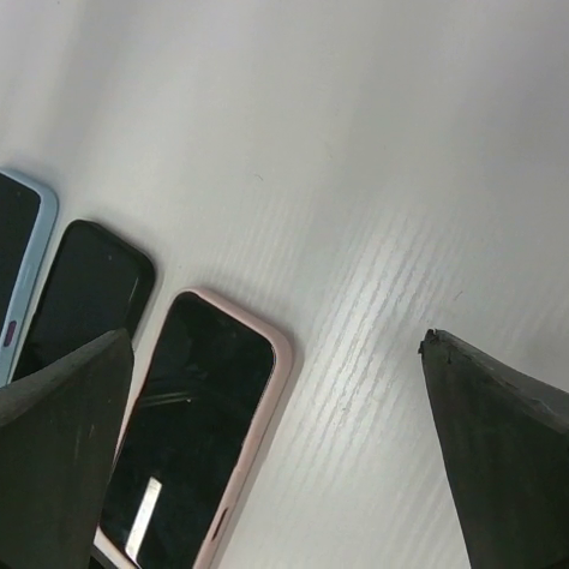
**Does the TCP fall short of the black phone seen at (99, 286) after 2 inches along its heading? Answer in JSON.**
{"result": true}

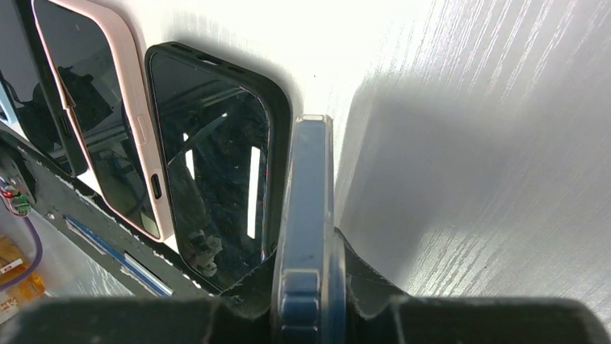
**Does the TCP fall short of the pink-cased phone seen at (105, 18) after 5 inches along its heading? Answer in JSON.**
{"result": false}

